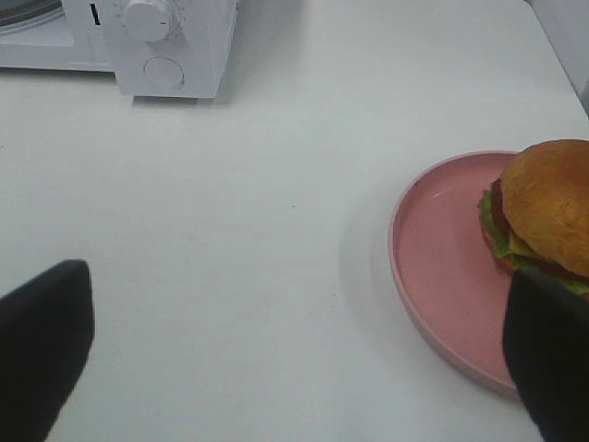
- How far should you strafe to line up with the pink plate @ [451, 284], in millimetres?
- Right 108 millimetres.
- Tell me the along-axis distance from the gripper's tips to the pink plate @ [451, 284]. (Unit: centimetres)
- 22.6 centimetres.
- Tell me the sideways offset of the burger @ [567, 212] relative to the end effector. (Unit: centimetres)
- Right 16.1 centimetres.
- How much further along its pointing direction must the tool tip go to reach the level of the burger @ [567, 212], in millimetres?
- 191 millimetres.
